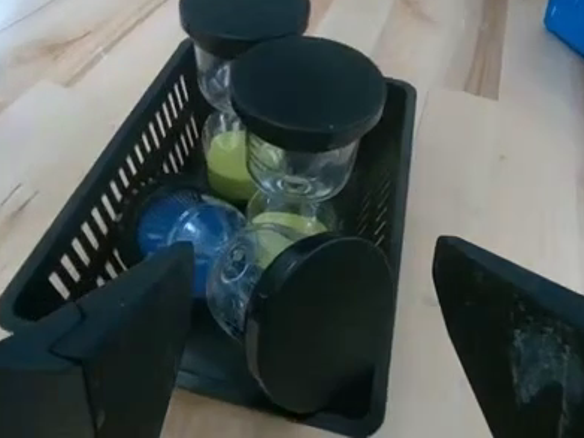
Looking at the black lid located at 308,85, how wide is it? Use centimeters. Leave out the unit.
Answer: 4.3
